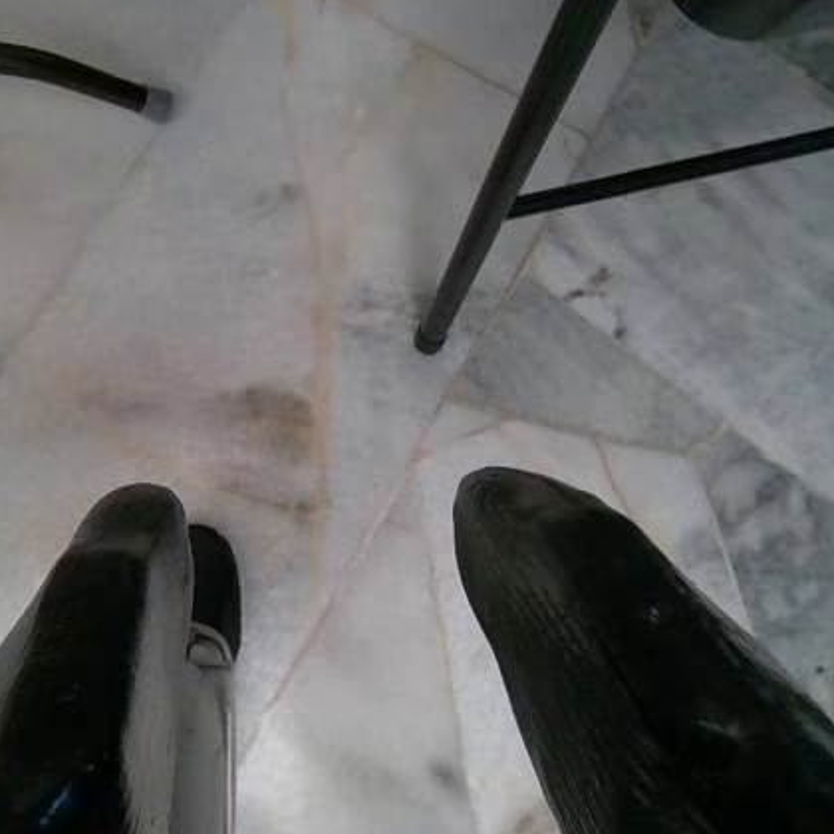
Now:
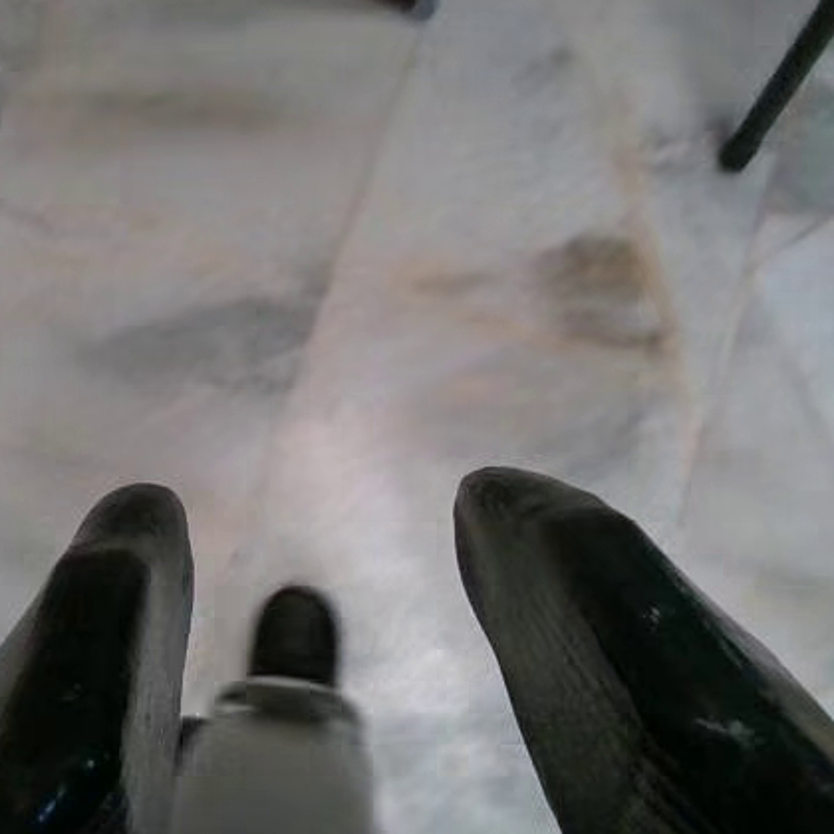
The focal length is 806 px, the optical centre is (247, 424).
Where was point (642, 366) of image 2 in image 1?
[285, 532]
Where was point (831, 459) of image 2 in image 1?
[440, 660]
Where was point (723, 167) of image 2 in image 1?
[418, 345]
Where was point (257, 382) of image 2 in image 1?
out of view
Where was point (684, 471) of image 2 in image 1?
[297, 643]
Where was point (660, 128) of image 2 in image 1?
[370, 290]
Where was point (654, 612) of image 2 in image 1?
on the gripper
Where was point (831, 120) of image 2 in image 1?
[538, 320]
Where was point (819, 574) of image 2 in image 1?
[397, 769]
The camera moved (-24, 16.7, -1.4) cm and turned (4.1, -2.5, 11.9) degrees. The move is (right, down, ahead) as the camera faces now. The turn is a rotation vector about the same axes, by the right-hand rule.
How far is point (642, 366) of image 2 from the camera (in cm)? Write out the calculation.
Same point in image 1: (285, 532)
Lens distortion: small
With the camera's turn undone = (285, 532) rotated by (-4.1, 2.5, -11.9) degrees = (349, 577)
Parallax in x = 349 - 642 = -293 px
Pixels from centre = 349 - 247 = 102 px
Depth = (focal length * move right - pixels from centre * move ahead) / parallax = (806 * (-24) - 102 * (-1.4)) / (-293) = (-19344 - (-142.8)) / (-293) = -19201.2 / (-293) = 65.5 cm
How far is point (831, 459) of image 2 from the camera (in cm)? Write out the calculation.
Same point in image 1: (440, 660)
Lens distortion: small
With the camera's turn undone = (440, 660) rotated by (-4.1, 2.5, -11.9) degrees = (535, 676)
Parallax in x = 535 - 831 = -296 px
Pixels from centre = 535 - 247 = 288 px
Depth = (focal length * move right - pixels from centre * move ahead) / parallax = (806 * (-24) - 288 * (-1.4)) / (-296) = (-19344 - (-403.2)) / (-296) = -18940.8 / (-296) = 64.0 cm
